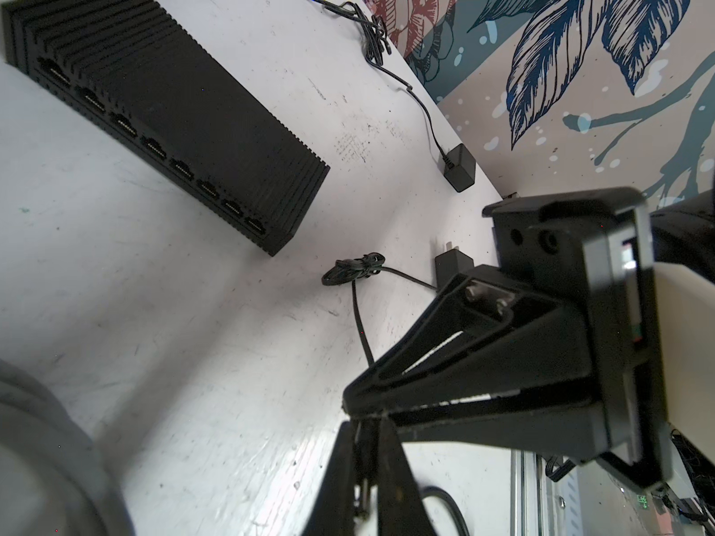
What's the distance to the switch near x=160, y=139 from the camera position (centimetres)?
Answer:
14.4
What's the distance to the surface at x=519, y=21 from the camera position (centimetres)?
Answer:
40.2
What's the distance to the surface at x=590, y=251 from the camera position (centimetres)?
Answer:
8.4
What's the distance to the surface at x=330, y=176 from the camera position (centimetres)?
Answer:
24.6
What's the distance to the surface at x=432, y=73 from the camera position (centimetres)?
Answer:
48.5
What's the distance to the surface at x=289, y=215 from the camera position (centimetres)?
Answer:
17.4
